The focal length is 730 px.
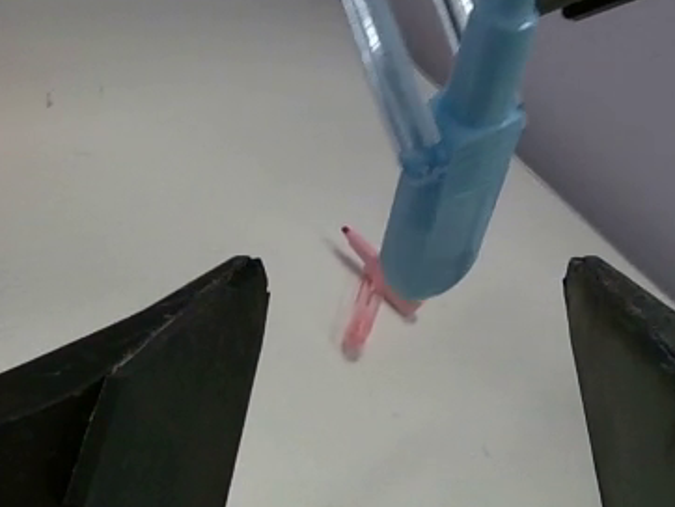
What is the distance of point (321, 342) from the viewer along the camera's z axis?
47.3 cm

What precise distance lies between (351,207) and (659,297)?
1.210 ft

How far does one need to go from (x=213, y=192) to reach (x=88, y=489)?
454mm

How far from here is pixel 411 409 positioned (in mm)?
465

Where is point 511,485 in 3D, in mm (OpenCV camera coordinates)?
(109, 145, 457)

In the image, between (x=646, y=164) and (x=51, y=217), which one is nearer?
(x=51, y=217)

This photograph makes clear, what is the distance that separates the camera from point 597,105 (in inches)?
30.71

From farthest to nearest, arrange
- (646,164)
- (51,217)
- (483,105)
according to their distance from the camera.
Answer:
(646,164) → (51,217) → (483,105)

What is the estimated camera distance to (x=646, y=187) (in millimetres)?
769

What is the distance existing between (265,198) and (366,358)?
0.485 feet

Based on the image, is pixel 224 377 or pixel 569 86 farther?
pixel 569 86

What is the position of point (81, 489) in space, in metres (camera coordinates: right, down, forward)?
(-0.026, 0.024, 0.082)

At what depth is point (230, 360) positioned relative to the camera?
13.1 centimetres

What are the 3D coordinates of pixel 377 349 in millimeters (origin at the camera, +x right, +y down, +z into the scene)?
(28, 63, 491)

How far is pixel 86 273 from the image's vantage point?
1.415 ft

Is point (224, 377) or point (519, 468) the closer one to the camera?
point (224, 377)

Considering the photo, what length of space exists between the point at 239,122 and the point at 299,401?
0.26 m

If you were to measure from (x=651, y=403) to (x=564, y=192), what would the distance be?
0.79m

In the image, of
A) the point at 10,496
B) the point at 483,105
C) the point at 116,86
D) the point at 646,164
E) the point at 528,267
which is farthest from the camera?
the point at 646,164

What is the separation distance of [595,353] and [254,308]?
0.07 m

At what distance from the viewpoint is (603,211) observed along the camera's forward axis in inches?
31.83

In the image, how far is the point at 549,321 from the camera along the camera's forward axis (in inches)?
23.72

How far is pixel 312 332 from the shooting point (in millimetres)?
475
